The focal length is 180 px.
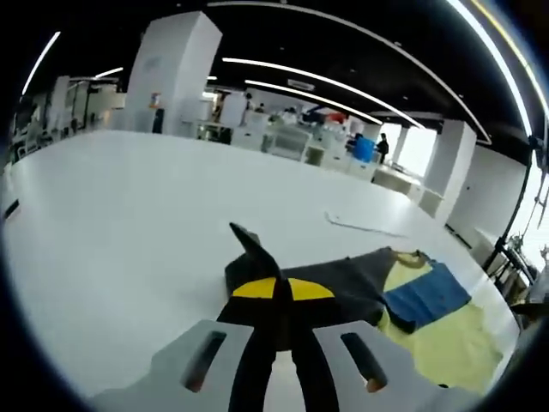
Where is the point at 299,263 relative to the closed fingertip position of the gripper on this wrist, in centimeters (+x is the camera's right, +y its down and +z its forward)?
(3.0, 4.6, 14.7)

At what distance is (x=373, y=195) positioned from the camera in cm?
77.4

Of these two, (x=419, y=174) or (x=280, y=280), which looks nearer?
(x=280, y=280)

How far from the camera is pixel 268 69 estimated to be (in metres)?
4.58

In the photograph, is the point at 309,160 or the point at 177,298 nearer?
the point at 177,298

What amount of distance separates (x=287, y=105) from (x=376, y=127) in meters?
3.46

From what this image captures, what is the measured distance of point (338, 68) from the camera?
334.7 centimetres

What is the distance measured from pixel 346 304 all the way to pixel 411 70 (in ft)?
12.69

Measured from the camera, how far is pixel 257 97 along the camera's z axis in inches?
235.00

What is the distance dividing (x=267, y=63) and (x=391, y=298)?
5413 mm

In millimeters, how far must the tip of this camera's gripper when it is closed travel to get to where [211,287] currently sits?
117

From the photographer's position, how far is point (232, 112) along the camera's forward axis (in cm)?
204.9

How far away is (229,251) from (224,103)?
2.25 metres

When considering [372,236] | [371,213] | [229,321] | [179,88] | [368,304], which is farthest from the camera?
[179,88]

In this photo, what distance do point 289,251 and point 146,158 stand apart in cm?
59.0

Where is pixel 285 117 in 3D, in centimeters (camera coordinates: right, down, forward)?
(10.8, -282.4, 565.9)

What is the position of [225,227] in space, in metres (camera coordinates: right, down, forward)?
(-0.099, 0.046, 0.305)

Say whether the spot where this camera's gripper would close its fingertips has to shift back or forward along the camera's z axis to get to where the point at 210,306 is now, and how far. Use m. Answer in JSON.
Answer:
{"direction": "forward", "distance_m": 0.041}

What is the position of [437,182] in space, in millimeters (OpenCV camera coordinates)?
(3665, -448, 3094)

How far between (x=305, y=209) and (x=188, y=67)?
2.74 metres

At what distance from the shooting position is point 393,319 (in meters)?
0.18

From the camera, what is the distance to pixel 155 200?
31.1cm

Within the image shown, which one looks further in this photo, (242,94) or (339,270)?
(242,94)

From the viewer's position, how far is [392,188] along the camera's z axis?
9.259ft

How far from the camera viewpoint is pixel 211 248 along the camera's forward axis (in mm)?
250

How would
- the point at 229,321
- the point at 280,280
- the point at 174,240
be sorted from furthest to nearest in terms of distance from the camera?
the point at 174,240 > the point at 280,280 > the point at 229,321

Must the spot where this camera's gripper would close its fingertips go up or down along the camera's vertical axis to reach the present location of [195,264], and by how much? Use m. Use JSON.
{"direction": "down", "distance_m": 0.033}
